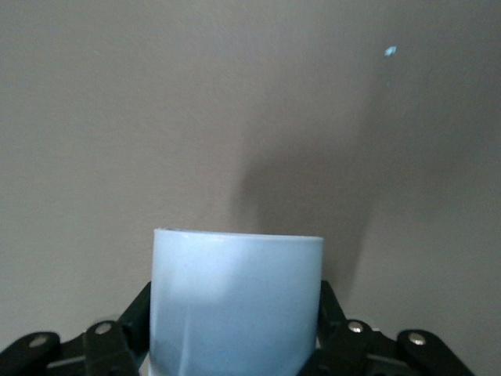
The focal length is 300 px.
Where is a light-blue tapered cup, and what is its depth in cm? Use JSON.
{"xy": [236, 297], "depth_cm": 11.9}
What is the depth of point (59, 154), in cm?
22.6
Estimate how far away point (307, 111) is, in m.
0.209
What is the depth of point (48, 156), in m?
0.227
